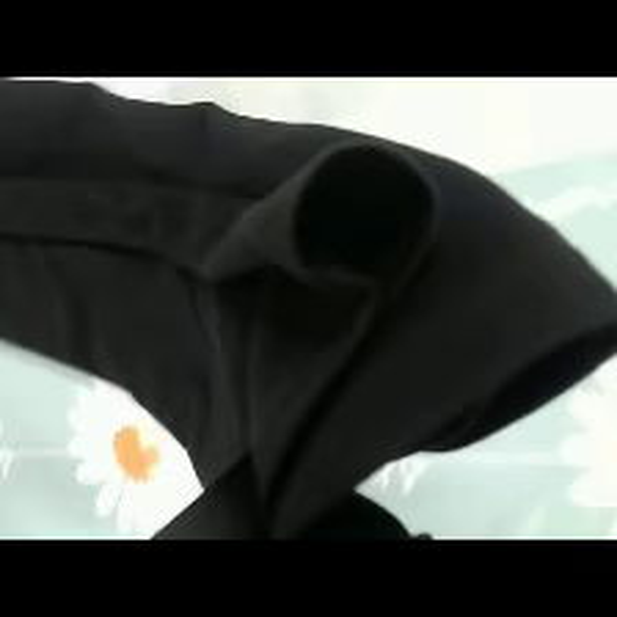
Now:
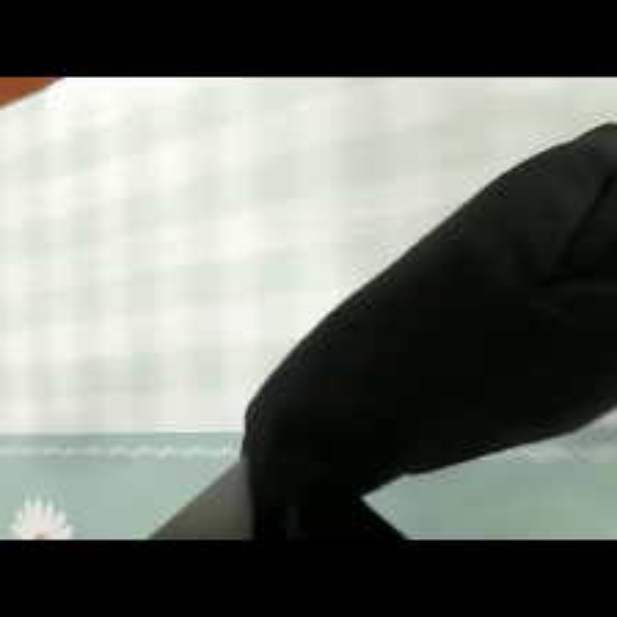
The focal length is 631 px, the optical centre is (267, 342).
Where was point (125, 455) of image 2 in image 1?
out of view
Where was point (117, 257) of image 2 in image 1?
out of view
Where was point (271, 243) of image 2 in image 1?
out of view
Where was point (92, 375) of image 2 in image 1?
out of view
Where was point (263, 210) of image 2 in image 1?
out of view
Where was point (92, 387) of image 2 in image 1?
out of view
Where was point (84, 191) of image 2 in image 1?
out of view
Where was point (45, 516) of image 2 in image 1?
out of view
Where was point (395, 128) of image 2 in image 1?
out of view
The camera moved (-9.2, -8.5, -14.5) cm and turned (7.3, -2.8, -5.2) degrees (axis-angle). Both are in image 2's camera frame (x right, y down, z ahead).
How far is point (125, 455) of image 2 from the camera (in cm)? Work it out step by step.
Match in image 1: out of view, so can't triangulate
Estimated depth ≈ 66.4 cm
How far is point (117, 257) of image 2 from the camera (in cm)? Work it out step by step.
Match in image 1: out of view, so can't triangulate
Estimated depth ≈ 65.7 cm
